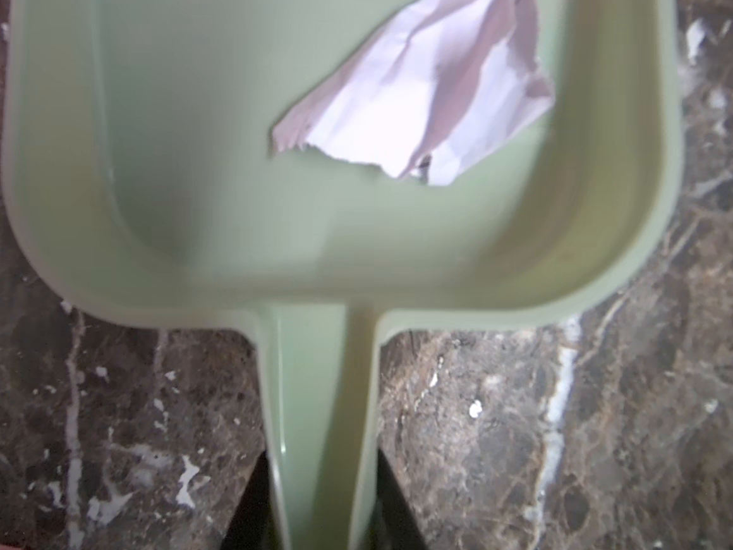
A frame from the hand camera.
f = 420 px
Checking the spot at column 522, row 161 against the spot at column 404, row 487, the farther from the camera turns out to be the spot at column 404, row 487.
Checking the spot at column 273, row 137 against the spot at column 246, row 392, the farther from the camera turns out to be the spot at column 246, row 392.
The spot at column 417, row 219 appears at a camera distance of 10.3 cm.
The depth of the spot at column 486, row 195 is 10.3 cm.
